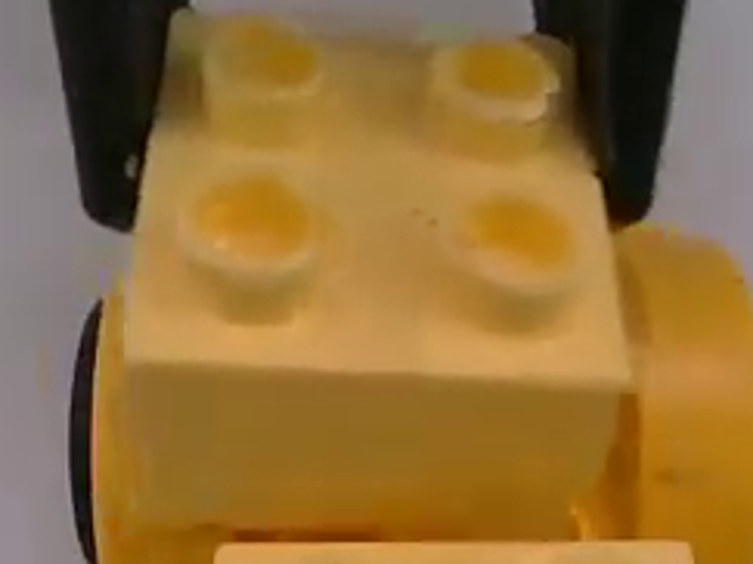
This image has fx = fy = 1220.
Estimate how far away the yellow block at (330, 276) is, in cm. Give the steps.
Actual span ≈ 3.3 cm
Opposite edges: (132, 270), (621, 286)
Apparent span = √((621 - 132)² + (286 - 270)²) = 489 px
Distance from the camera = focal length × actual span / apparent span = 1220 × 3.3 / 489 = 8.2 cm
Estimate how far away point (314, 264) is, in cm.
7.9
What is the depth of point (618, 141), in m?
0.089
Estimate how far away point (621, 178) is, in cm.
9.0
